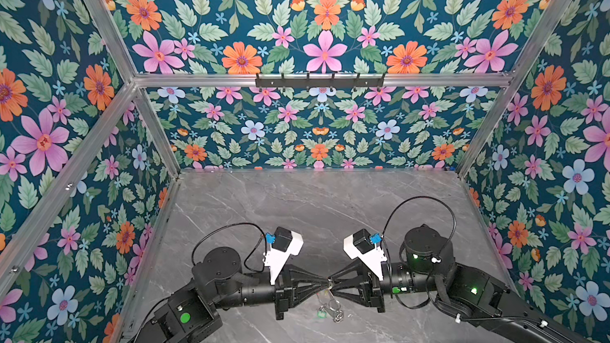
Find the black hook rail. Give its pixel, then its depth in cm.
(307, 81), 93.6 cm
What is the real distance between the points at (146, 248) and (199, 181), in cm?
31.3
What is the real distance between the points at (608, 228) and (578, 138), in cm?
22.8
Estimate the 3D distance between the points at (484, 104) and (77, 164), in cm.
122.1
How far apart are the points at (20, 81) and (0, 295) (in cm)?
41.3
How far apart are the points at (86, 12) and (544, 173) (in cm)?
131.8
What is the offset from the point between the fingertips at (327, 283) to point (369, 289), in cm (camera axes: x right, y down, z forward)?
7.2, 0.4, -2.3
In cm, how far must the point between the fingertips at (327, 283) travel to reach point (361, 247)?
10.1
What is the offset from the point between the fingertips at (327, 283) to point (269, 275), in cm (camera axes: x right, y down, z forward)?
-10.3, -2.3, -3.5
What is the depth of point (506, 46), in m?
0.88
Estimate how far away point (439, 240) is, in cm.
48.2
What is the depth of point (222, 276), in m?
0.44
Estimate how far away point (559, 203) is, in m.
0.81
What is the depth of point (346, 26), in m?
0.84
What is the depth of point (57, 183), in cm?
66.6
